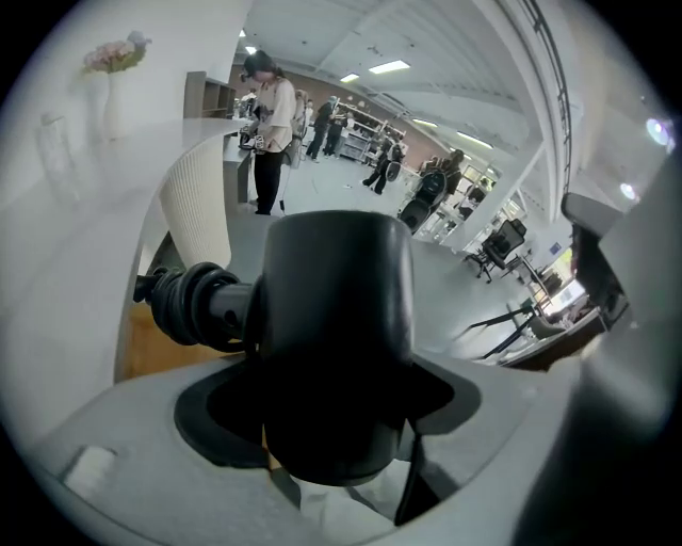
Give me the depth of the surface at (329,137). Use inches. That's 156.8in.
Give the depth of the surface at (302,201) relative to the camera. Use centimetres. 218.2cm from the camera.
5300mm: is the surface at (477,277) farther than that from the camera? no
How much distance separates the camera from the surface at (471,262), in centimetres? Depth: 243.1cm.
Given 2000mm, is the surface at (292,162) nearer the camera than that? yes
